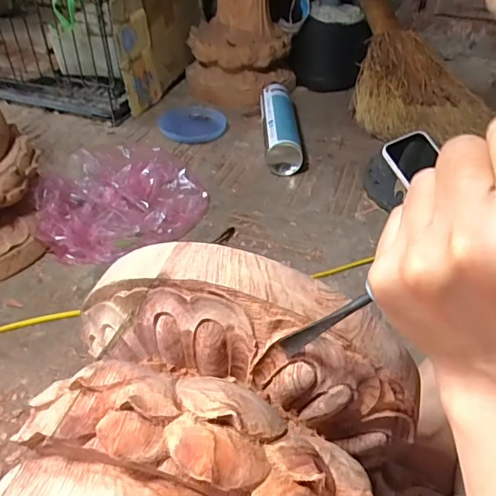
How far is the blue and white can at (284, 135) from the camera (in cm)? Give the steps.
Endpoints: (277, 83), (286, 176)
True span ≈ 17.4 cm
Apparent span = √((286 − 277)² + (176 − 83)²) = 93 px
Focal length ≈ 460 px
Distance = focal length × true span / apparent span = 460 × 17.4 / 93 = 86.1 cm
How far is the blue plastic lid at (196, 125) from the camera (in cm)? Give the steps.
Endpoints: (157, 125), (227, 125)
True span ≈ 13.9 cm
Apparent span = 227 − 157 = 70 px
Distance = focal length × true span / apparent span = 460 × 13.9 / 70 = 91.3 cm
